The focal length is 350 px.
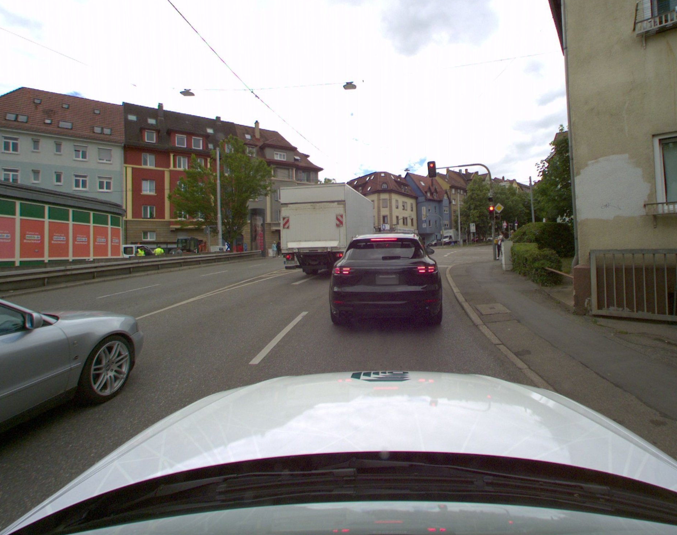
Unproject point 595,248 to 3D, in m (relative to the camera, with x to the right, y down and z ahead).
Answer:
(4.50, -0.32, 5.68)

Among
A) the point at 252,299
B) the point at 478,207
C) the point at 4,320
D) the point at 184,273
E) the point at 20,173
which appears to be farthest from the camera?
the point at 478,207

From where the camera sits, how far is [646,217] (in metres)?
5.23

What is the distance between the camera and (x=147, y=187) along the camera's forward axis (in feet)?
153

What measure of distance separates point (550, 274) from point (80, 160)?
50.9 meters

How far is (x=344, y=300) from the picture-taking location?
18.8ft

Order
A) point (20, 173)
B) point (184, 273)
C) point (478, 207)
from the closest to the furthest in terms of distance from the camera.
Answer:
1. point (184, 273)
2. point (20, 173)
3. point (478, 207)

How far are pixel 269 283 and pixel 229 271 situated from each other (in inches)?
272

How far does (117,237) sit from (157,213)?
29.7 metres

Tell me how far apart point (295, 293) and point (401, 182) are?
6492 centimetres

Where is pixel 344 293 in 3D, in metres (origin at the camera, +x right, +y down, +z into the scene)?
(0.13, 0.40, 5.81)

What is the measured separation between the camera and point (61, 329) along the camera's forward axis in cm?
337

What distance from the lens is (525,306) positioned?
660 centimetres

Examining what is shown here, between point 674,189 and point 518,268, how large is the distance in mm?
6197

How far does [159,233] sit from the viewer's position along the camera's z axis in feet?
155

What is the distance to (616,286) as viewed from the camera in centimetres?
549

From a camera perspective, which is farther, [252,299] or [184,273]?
[184,273]

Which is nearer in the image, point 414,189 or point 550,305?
point 550,305

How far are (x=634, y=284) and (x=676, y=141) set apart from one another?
2.42 m

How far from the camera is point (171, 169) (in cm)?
4703

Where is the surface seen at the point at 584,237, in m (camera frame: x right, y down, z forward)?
(4.42, -0.52, 5.83)

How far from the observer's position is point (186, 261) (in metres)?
22.4

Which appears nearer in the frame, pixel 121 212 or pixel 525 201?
pixel 121 212
